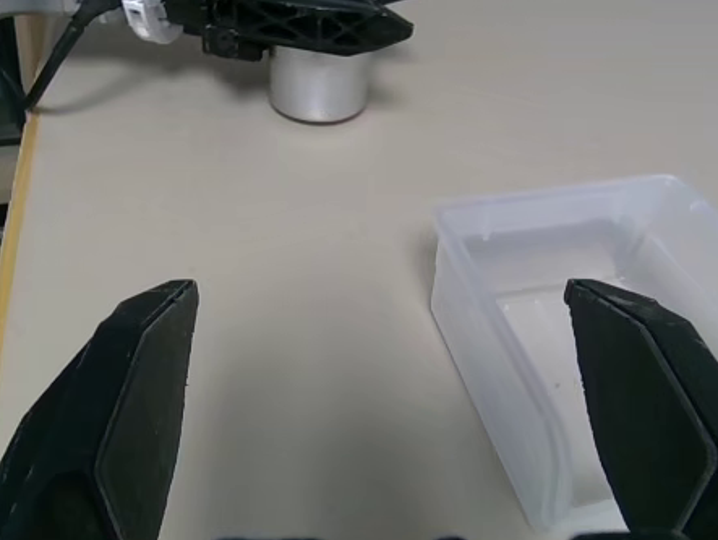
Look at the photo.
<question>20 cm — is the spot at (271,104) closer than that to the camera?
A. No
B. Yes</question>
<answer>A</answer>
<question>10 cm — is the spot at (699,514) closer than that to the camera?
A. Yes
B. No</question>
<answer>A</answer>
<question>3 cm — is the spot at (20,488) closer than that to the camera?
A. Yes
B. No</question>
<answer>B</answer>
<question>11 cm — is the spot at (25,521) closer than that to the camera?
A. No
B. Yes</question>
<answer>B</answer>
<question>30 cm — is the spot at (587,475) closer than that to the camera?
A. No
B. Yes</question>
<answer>B</answer>
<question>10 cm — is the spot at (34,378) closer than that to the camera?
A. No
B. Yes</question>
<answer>A</answer>
